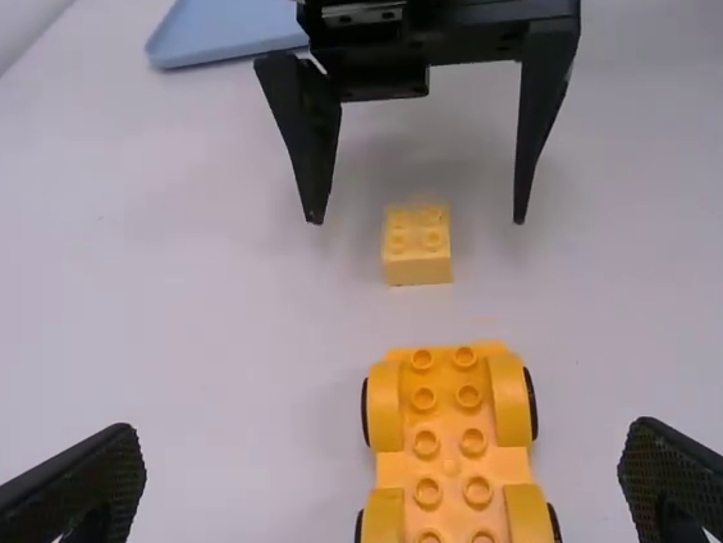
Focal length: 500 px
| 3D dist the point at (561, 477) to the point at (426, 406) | 5.4 centimetres. |
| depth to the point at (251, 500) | 19.0 centimetres. |
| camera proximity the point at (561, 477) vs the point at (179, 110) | The point at (561, 477). |
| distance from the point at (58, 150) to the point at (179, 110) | 9.7 centimetres. |
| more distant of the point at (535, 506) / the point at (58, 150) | The point at (58, 150). |
